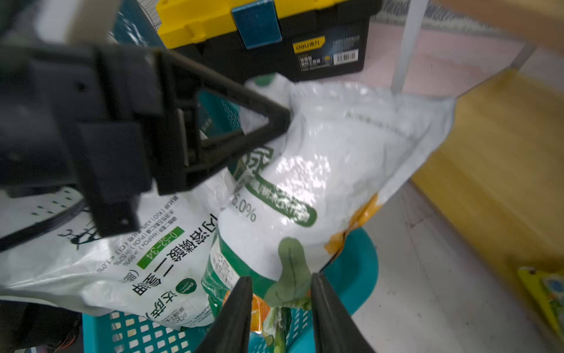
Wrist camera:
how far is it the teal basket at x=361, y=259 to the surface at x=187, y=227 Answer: approx 154 millimetres
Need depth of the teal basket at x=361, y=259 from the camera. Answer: I'd estimate 156 millimetres.
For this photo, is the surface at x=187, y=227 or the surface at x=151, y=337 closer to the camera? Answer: The surface at x=187, y=227, by the look of it.
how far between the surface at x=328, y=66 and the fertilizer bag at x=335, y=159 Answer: I get 341 millimetres.
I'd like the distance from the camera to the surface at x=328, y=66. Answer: 380 millimetres, roughly.
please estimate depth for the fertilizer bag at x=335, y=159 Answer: Around 102 millimetres.
